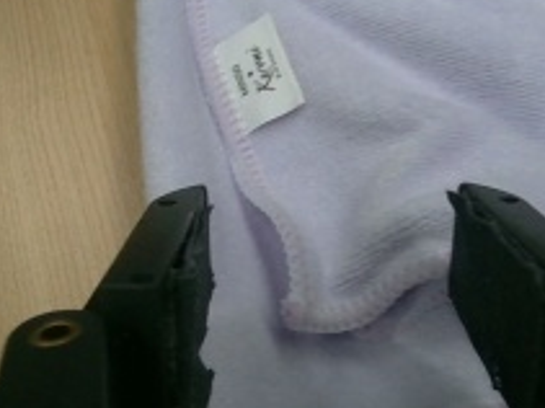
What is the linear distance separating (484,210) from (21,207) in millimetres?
132

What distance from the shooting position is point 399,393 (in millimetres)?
116

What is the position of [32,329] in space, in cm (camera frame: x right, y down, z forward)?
(-2.8, 1.4, 6.5)

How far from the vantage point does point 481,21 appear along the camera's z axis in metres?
0.14

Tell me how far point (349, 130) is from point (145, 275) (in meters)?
0.08

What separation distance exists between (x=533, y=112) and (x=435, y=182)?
0.03 m

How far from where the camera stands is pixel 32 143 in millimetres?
175

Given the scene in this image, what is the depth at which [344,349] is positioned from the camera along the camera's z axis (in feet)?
0.41

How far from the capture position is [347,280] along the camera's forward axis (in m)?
0.12

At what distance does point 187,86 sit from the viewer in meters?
0.16

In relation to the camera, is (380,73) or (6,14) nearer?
(380,73)

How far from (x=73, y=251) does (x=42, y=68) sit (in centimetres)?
6.7

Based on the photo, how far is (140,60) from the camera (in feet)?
0.53

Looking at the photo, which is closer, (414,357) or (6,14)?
(414,357)

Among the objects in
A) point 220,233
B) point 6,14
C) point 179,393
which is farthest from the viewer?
point 6,14

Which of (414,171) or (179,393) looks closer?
(179,393)

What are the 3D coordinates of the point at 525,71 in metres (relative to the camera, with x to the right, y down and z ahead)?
(0.063, -0.033, 0.137)

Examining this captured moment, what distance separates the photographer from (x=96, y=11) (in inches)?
7.71

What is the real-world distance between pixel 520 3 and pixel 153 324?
0.423 feet

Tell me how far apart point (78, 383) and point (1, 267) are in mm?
117

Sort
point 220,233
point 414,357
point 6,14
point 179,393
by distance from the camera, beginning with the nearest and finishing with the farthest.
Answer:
1. point 179,393
2. point 414,357
3. point 220,233
4. point 6,14

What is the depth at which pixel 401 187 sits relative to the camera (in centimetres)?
12.1

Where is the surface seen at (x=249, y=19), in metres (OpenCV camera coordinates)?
(-0.006, -0.052, 0.157)
